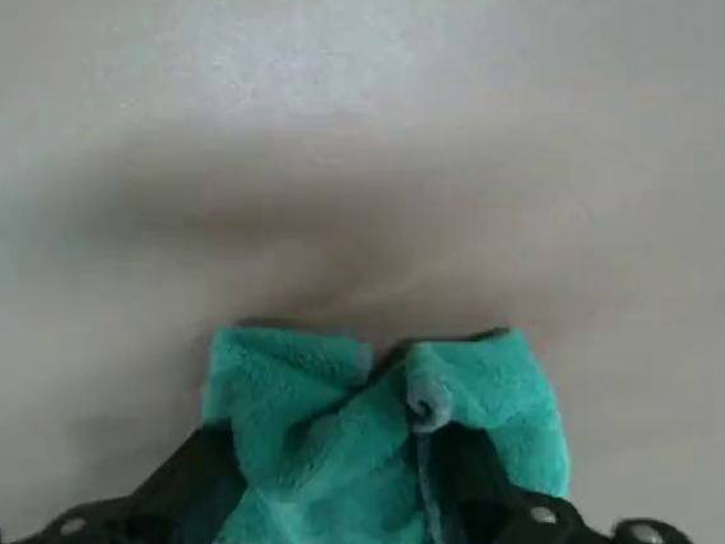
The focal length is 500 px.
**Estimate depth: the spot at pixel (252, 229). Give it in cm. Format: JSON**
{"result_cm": 14.6}

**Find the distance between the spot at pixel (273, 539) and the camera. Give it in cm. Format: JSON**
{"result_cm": 14.0}

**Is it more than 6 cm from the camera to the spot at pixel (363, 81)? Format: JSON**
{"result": true}

